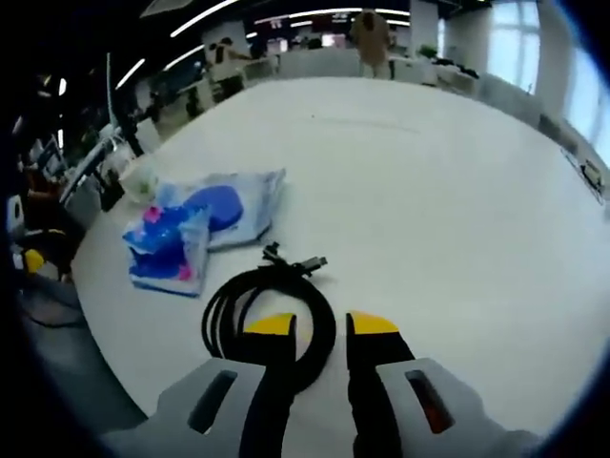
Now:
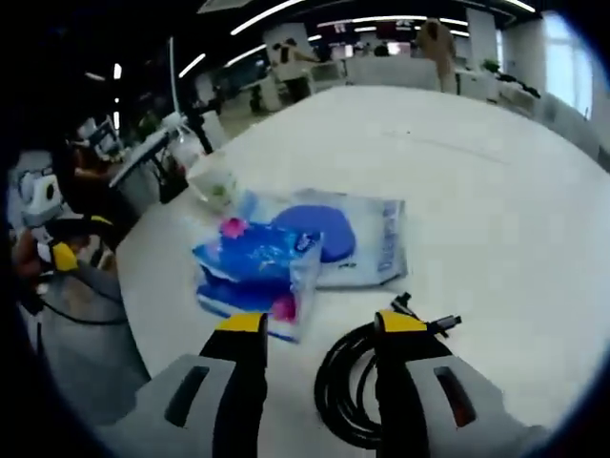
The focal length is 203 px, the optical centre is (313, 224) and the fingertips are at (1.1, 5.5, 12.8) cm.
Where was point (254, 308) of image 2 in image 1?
[168, 275]
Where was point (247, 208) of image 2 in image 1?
[164, 197]
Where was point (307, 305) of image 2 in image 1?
[200, 264]
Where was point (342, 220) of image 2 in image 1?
[234, 195]
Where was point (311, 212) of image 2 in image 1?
[211, 192]
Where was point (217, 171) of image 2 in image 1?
[141, 170]
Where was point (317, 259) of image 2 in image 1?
[204, 224]
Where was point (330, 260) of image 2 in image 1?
[220, 227]
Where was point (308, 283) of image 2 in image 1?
[200, 246]
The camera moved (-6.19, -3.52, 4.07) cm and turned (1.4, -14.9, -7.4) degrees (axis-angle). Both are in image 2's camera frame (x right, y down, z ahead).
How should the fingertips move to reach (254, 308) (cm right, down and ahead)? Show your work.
Same point in image 1: (168, 275)
Lens distortion: large, but it mostly cancels out here
With the camera's turn undone = (168, 275) rotated by (-1.4, 14.9, 7.4) degrees = (231, 260)
Shift in y = 260 − 308 = -48 px
Pixels from centre = 260 − 224 = 36 px
Depth = (focal length × move down − pixels from centre × move ahead) ÷ shift = (203 × (-3.52) − 36 × 4.07) ÷ (-48) = (-714.56 − 146.52) ÷ (-48) = -861.08 ÷ (-48) = 17.9 cm
Right of the camera ≈ -5.7 cm
Down from the camera ≈ 8.2 cm
From the fingertips = (right, down, depth) − fingertips = (-5.7, 8.2, 17.9) − (1.1, 5.5, 12.8) = (-6.8, 2.7, 5.1) cm
Between the fingers? no
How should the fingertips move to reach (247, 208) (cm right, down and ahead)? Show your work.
Same point in image 1: (164, 197)
Lens distortion: too large to triangulate
Estimated depth ≈ 26.2 cm
Right of the camera ≈ -8.8 cm
Down from the camera ≈ -2.1 cm
From the fingertips = (right, down, depth) − fingertips = (-8.8, -2.1, 26.2) − (1.1, 5.5, 12.8) = (-9.9, -7.6, 13.4) cm
Between the fingers? no
